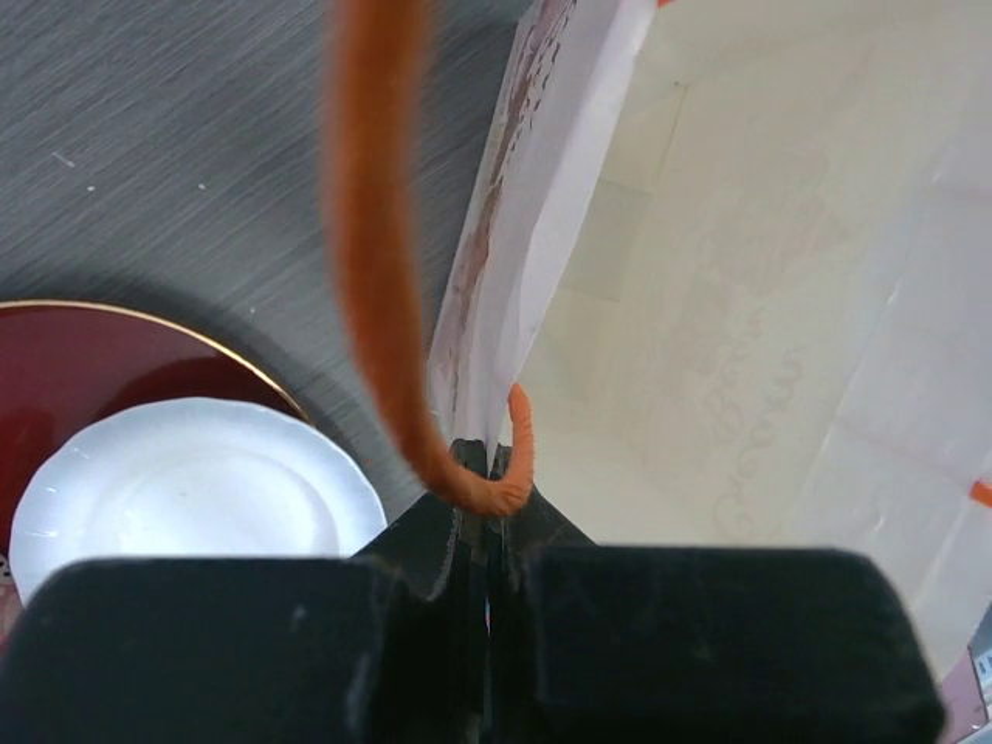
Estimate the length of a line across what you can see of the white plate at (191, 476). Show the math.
Physical size ≈ 18.0 cm
Edge pixels: (16, 513), (353, 464)
Apparent size = √((353 − 16)² + (513 − 464)²) = 341 px
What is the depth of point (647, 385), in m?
0.32
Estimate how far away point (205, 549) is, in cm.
38.4
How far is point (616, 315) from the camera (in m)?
0.36
